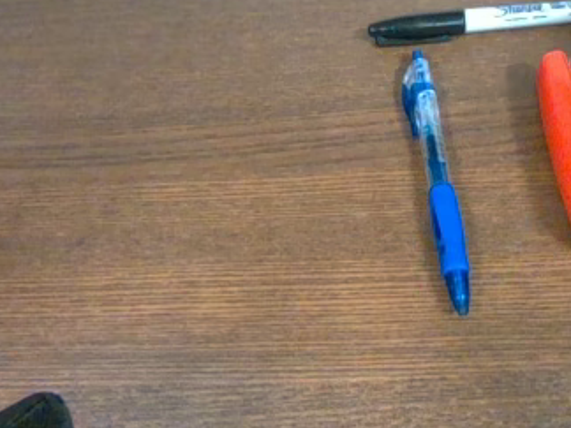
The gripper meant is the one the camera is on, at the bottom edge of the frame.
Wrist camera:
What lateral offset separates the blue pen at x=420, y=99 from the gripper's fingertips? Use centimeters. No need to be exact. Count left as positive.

-3

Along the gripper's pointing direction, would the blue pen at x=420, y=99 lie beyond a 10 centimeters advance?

Yep.

